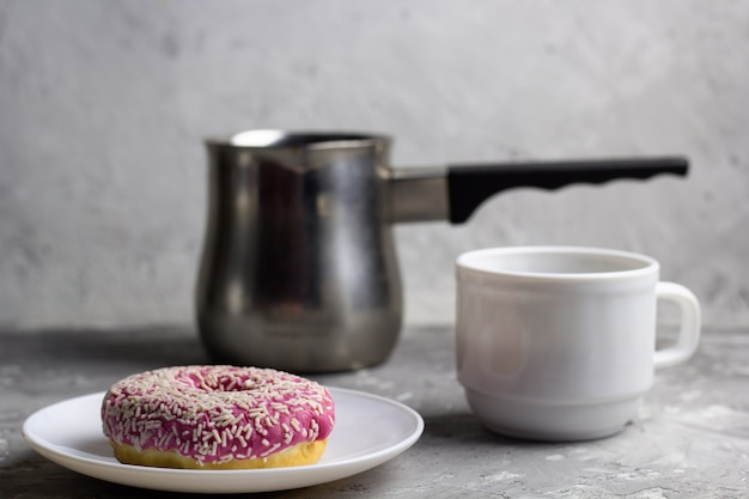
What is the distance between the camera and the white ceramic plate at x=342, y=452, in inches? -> 25.8 in
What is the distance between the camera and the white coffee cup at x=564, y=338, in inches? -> 26.7 in
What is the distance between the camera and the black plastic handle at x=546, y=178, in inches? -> 32.2 in
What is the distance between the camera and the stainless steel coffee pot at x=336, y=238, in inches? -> 32.1 in
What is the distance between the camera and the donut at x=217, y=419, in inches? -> 24.1 in
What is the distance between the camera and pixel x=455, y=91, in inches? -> 38.3 in
